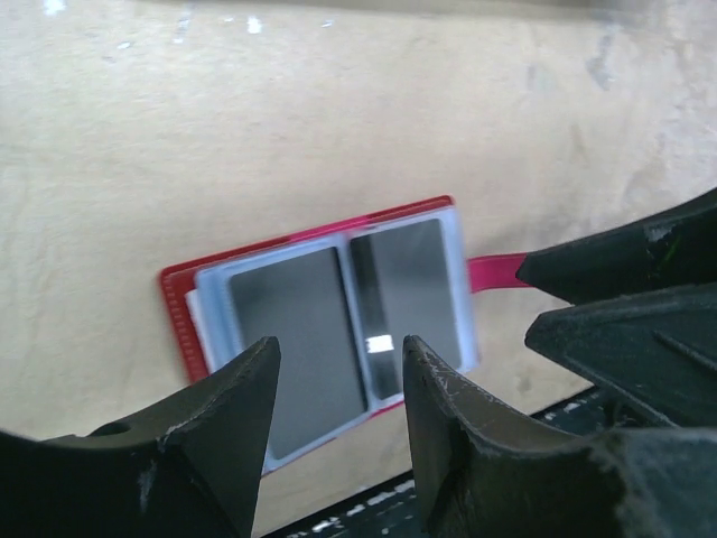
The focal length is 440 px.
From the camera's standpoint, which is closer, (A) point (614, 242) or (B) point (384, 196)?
(A) point (614, 242)

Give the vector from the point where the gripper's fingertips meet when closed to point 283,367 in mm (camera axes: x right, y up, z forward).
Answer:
(-27, -16, 42)

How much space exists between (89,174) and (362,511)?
0.205 meters

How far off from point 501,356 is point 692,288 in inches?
6.73

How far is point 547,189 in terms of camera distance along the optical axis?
0.301 m

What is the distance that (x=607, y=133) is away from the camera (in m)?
0.339

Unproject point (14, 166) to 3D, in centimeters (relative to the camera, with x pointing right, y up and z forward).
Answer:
(-11.8, 3.6, 14.5)

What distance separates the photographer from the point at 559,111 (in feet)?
0.995

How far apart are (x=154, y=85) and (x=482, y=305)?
0.690 ft

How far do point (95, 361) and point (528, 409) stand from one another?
0.885 ft

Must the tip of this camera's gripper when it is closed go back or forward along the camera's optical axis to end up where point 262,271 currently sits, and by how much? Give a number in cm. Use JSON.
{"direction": "forward", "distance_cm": 3.3}

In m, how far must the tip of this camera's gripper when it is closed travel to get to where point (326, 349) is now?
0.055

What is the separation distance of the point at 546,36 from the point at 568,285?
199 millimetres

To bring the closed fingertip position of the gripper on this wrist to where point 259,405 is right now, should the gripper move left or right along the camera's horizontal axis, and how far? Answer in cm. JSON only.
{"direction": "left", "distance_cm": 2.0}

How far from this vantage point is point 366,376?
0.216 m

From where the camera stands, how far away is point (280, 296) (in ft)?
0.614

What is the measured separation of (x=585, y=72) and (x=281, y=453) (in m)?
0.328

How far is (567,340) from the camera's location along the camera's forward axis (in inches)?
5.40

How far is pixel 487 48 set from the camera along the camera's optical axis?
261 millimetres

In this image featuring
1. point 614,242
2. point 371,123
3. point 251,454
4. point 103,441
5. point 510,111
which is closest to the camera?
point 103,441

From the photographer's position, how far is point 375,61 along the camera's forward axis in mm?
219

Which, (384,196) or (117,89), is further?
(384,196)

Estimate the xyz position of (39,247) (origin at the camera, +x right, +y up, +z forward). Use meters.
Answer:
(-0.113, 0.009, 0.150)

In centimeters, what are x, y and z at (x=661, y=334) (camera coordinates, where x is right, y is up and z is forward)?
(8.8, -1.8, 12.8)

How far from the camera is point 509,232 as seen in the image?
11.14 inches

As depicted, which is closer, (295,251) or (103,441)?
(103,441)

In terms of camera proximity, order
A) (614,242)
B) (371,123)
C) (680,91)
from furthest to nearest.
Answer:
(680,91), (371,123), (614,242)
